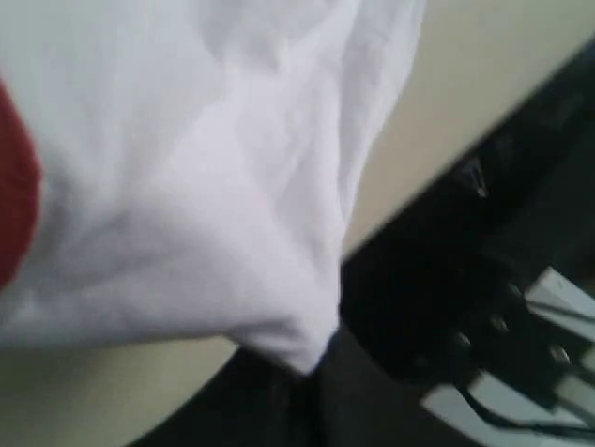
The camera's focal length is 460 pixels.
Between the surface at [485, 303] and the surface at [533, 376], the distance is 50 millimetres.
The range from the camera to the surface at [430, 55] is 249 millimetres.
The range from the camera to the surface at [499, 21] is 268 millimetres.
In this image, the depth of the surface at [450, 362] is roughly 320 millimetres.
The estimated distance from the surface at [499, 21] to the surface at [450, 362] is 219 millimetres.
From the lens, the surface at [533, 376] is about 283 millimetres away.
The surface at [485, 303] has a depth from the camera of 312 millimetres.
